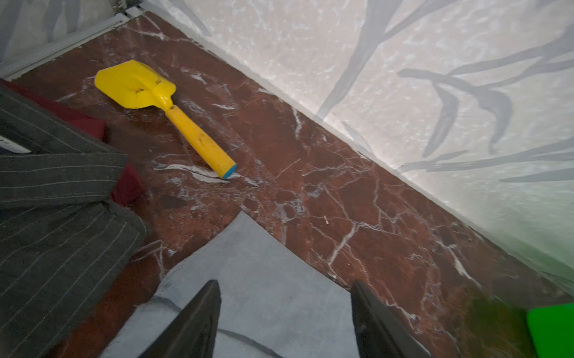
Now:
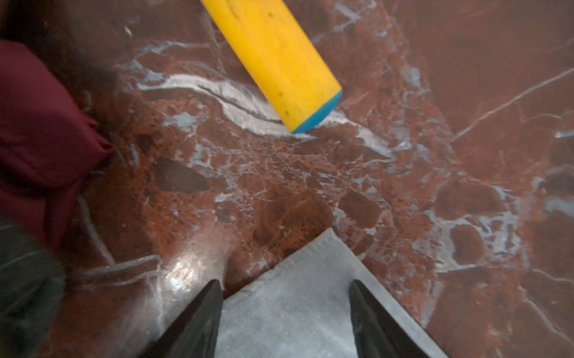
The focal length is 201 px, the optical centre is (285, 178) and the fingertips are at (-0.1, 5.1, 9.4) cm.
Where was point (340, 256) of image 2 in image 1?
[248, 220]
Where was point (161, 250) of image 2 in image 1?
[163, 236]
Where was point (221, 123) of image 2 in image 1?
[192, 180]
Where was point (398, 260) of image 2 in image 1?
[268, 221]
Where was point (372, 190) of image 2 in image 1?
[253, 197]
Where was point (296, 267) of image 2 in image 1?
[231, 228]
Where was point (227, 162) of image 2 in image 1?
[195, 193]
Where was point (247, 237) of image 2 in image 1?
[207, 222]
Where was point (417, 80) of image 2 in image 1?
[260, 163]
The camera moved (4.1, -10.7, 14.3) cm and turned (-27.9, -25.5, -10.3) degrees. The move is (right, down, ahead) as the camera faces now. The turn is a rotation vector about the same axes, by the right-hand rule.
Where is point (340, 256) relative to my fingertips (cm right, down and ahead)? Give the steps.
Match in image 1: (248, 220)
Lens distortion: small
With the camera's turn undone = (248, 220) rotated by (27.9, 25.5, 10.3) degrees = (343, 120)
Shift in y = 120 - 256 = -136 px
Pixels from centre = 120 - 178 = -58 px
Depth = (focal length · move down - pixels from centre · move ahead) / shift = (201 · (-10.7) - (-58) · 14.3) / (-136) = (-2150.7 - (-829.4)) / (-136) = -1321.3 / (-136) = 9.7 cm
Right of the camera ≈ 2.6 cm
Down from the camera ≈ 3.5 cm
From the fingertips = (right, down, depth) - fingertips = (2.6, 3.5, 9.7) - (-0.1, 5.1, 9.4) = (2.7, -1.6, 0.3) cm
Between the fingers? maybe
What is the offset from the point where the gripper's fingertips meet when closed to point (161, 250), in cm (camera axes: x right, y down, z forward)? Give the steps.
Match in image 1: (163, 236)
Lens distortion: small
With the camera's turn undone = (163, 236) rotated by (27.9, 25.5, 10.3) degrees = (267, 122)
Shift in y = 122 - 250 = -128 px
Pixels from centre = 122 - 178 = -56 px
Depth = (focal length · move down - pixels from centre · move ahead) / shift = (201 · (-10.7) - (-56) · 14.3) / (-128) = (-2150.7 - (-800.8)) / (-128) = -1349.9 / (-128) = 10.5 cm
Right of the camera ≈ -6.5 cm
Down from the camera ≈ 3.5 cm
From the fingertips = (right, down, depth) - fingertips = (-6.5, 3.5, 10.5) - (-0.1, 5.1, 9.4) = (-6.4, -1.6, 1.1) cm
Between the fingers? no
